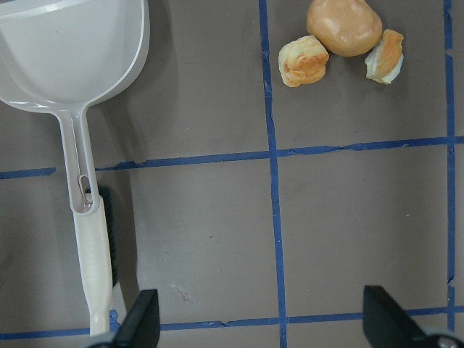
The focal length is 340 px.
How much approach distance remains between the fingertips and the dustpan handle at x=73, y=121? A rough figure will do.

About 25cm along the axis.

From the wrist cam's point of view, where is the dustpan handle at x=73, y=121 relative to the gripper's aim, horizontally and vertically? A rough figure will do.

20cm left and 9cm up to line up with the dustpan handle at x=73, y=121.

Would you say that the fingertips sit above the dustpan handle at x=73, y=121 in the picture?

No.

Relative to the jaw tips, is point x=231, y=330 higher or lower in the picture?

Point x=231, y=330 is lower in the picture.

